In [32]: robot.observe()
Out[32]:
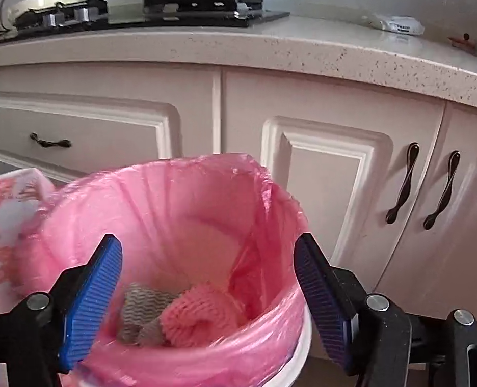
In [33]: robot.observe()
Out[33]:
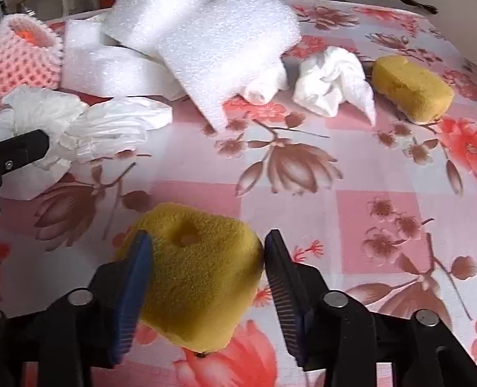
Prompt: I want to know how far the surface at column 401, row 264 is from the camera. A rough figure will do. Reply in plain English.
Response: The depth of the surface at column 401, row 264 is 16 cm.

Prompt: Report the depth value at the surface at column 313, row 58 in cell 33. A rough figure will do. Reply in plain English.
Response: The surface at column 313, row 58 in cell 33 is at a depth of 22 cm.

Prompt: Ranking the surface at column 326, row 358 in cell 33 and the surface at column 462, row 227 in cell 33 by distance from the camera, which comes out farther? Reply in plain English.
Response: Comparing how far the surface at column 326, row 358 in cell 33 and the surface at column 462, row 227 in cell 33 are from the camera, the farther is the surface at column 462, row 227 in cell 33.

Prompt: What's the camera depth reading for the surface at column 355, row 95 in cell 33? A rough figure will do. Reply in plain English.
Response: The scene depth at the surface at column 355, row 95 in cell 33 is 22 cm.

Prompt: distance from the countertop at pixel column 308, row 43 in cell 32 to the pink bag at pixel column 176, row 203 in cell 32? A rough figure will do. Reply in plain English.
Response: The vector from the countertop at pixel column 308, row 43 in cell 32 to the pink bag at pixel column 176, row 203 in cell 32 has a length of 24 cm.

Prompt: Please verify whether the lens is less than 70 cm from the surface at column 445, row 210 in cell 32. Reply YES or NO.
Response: YES

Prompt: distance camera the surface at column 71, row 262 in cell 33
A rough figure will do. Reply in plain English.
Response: Looking through the camera, the surface at column 71, row 262 in cell 33 is about 16 cm away.

